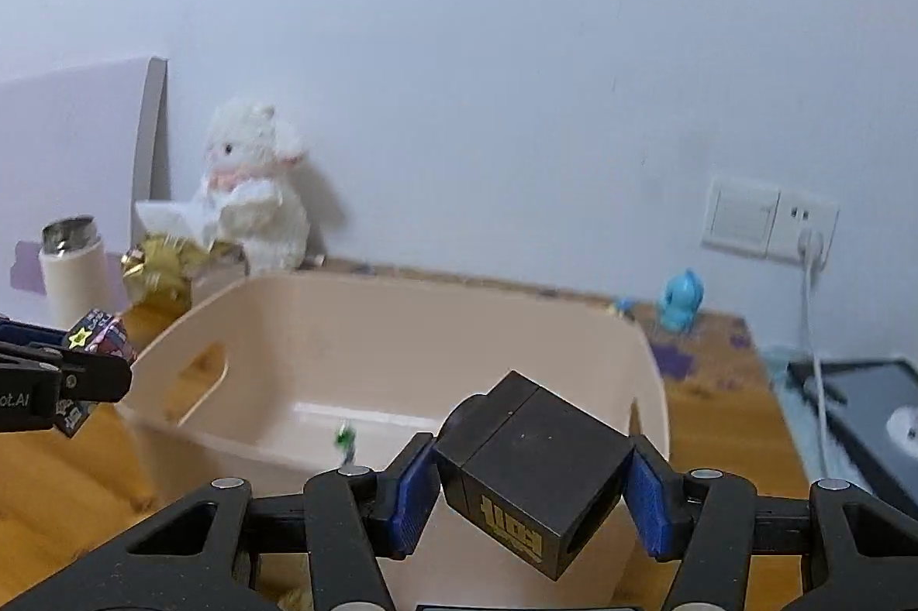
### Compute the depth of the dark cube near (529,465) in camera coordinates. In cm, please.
Around 11.9 centimeters.

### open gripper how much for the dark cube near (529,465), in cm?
I'd put it at 4.0 centimeters.

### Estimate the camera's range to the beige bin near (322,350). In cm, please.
Close to 43.3 centimeters.

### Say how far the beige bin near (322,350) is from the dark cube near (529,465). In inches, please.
My estimate is 13.9 inches.

